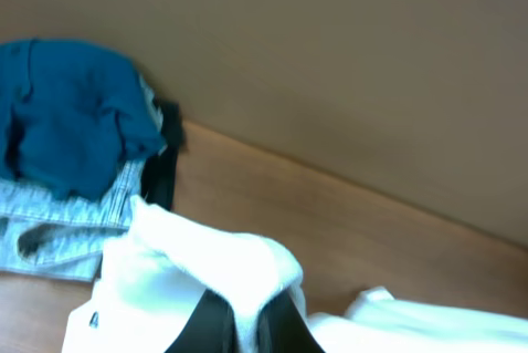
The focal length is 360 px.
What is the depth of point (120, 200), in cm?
43.2
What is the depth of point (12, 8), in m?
0.498
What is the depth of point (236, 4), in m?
0.414
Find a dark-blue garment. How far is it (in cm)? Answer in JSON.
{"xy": [52, 121], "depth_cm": 40.8}
